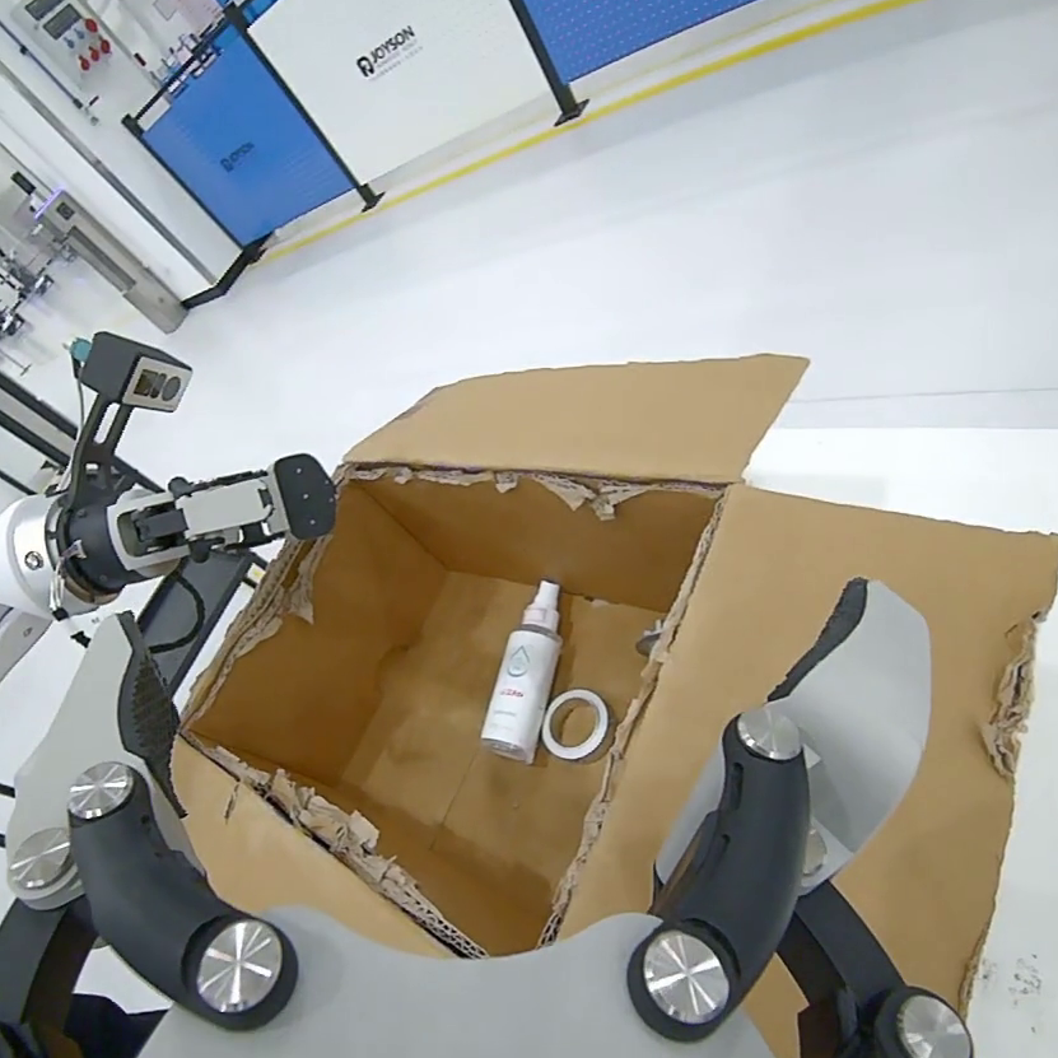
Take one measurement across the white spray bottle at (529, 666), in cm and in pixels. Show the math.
True size ≈ 13.6 cm
Edges: (504, 756), (554, 582)
Size in the image = √((554 − 504)² + (756 − 582)²) = 181 px
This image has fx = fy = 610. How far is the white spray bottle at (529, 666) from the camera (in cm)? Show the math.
Distance from the camera = focal length × true size ÷ size in the image = 610 × 13.6 ÷ 181 = 45.8 cm
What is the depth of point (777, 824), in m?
0.072
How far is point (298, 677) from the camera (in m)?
0.460
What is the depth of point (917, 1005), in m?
0.066
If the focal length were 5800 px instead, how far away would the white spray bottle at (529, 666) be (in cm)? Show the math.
Distance from the camera = focal length × true size ÷ size in the image = 5800 × 13.6 ÷ 181 = 435.8 cm
